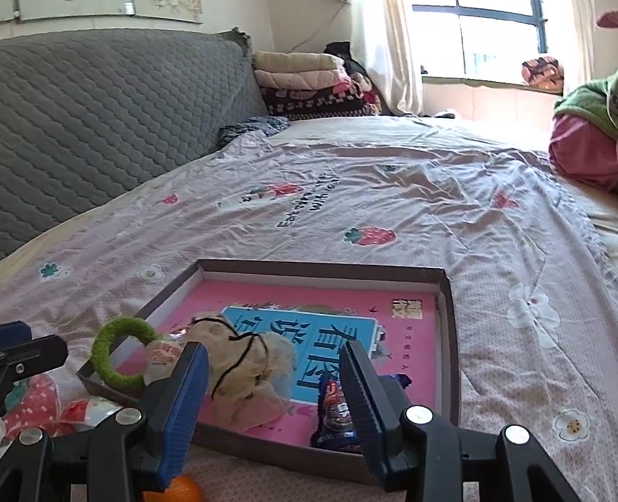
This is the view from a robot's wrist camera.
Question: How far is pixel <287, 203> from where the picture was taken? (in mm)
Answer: 611 mm

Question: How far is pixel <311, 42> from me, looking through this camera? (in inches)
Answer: 94.7 in

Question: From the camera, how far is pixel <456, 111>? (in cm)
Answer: 245.9 cm

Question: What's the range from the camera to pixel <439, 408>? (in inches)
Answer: 8.6 in

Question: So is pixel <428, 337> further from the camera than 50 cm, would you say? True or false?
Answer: False

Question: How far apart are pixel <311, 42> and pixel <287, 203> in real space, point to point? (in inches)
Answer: 94.8 in

